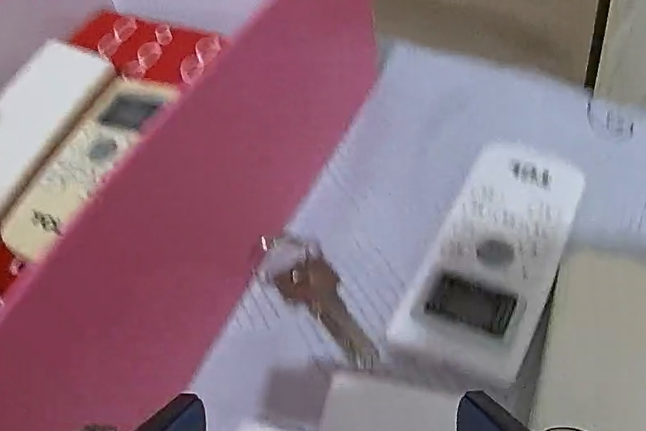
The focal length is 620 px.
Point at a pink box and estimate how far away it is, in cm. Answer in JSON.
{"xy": [104, 330], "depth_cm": 18.8}
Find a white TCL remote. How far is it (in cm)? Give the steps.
Pixel: (472, 307)
Opposite edges: (436, 236), (551, 285)
Size in the image = sqrt((551 - 436)^2 + (285 - 236)^2) = 125 px
True size: about 5.3 cm
Depth = focal length * true size / size in the image = 620 * 5.3 / 125 = 26.3 cm
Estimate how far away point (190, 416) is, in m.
0.118
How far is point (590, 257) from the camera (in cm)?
24.5
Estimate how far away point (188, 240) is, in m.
0.220
